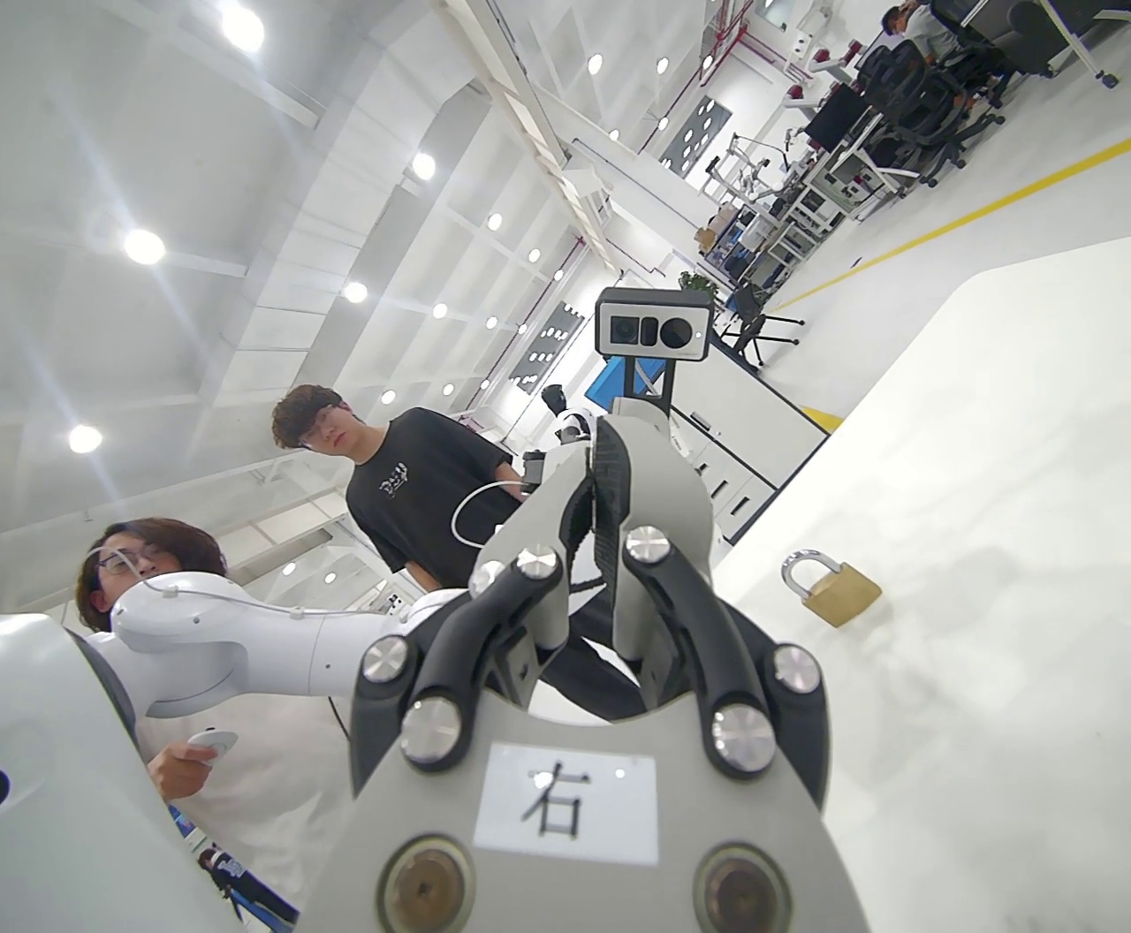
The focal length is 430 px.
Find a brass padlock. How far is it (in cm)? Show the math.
Location: (842, 594)
Edges: (809, 608), (843, 563)
Size in the image = sqrt((843 - 809)^2 + (608 - 563)^2) = 56 px
Actual size: about 4.1 cm
Distance = focal length * actual size / size in the image = 430 * 4.1 / 56 = 31.5 cm
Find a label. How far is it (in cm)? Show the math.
Location: (548, 801)
Edges: (482, 796), (657, 812)
Size in the image = sqrt((657 - 482)^2 + (812 - 796)^2) = 176 px
Actual size: about 2.2 cm
Distance = focal length * actual size / size in the image = 430 * 2.2 / 176 = 5.4 cm
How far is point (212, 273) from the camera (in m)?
2.822
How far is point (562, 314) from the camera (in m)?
5.994
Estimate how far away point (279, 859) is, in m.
0.682
